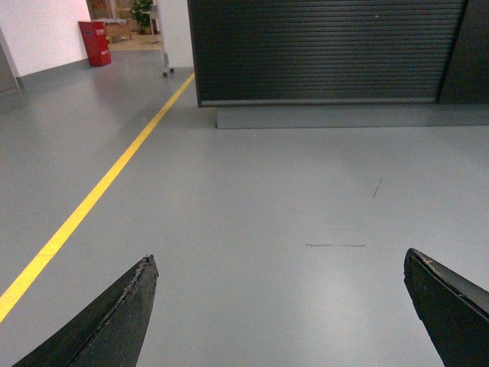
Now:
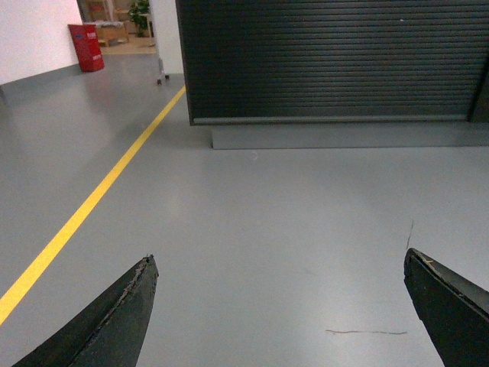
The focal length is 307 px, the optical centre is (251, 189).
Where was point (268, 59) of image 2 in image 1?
[266, 49]
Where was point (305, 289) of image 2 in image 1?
[294, 222]
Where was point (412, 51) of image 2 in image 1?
[388, 42]
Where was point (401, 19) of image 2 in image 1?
[377, 15]
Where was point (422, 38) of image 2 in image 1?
[395, 31]
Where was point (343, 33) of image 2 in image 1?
[329, 27]
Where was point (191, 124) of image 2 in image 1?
[199, 106]
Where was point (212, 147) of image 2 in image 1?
[216, 128]
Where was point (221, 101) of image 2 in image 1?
[226, 85]
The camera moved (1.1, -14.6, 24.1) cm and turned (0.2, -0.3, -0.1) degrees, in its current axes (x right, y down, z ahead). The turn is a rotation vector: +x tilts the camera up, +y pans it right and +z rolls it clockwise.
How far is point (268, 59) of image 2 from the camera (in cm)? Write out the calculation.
Same point in image 1: (266, 49)
Lens distortion: small
Without the rotation = (266, 49) rotated by (-0.2, 0.3, 0.1) degrees = (268, 50)
Parallax in y = 50 − 59 = -9 px, too small to triangulate
Depth ≈ 131.9 cm
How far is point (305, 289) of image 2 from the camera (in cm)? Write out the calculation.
Same point in image 1: (294, 222)
Lens distortion: small
Without the rotation = (294, 222) rotated by (-0.2, 0.3, 0.1) degrees = (296, 223)
Parallax in y = 223 − 289 = -66 px
Pixels from centre = 223 − 189 = 34 px
Depth = (focal length × move down − pixels from centre × move ahead) ÷ parallax = (307 × (-14.6) − 34 × 24.1) ÷ (-66) = (-4482.2 − 819.4) ÷ (-66) = -5301.6 ÷ (-66) = 80.3 cm
